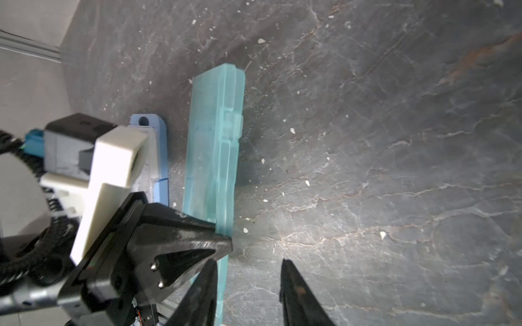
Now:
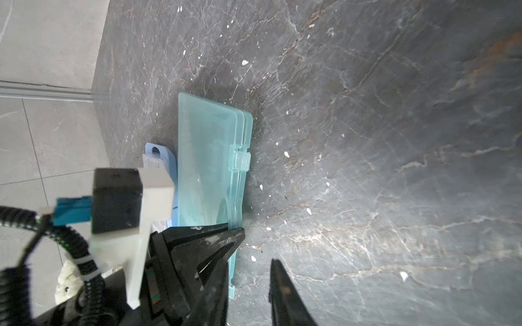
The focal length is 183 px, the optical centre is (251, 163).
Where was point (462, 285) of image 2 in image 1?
[425, 239]
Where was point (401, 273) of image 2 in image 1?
[381, 233]
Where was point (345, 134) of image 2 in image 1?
[349, 115]
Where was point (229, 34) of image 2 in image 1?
[248, 11]
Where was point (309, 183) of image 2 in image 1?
[311, 157]
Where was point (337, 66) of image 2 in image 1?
[349, 56]
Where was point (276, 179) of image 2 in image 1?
[279, 153]
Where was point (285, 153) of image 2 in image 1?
[291, 130]
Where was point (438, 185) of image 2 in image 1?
[418, 160]
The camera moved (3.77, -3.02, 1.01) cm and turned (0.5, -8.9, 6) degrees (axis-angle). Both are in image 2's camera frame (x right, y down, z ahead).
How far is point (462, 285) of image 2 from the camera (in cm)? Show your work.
In image 1: (425, 239)
Lens distortion: small, but non-square pixels can throw off triangulation
Estimated depth ≈ 11.8 cm
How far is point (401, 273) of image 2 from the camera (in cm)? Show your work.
In image 1: (381, 233)
Lens distortion: small, but non-square pixels can throw off triangulation
Estimated depth ≈ 13.9 cm
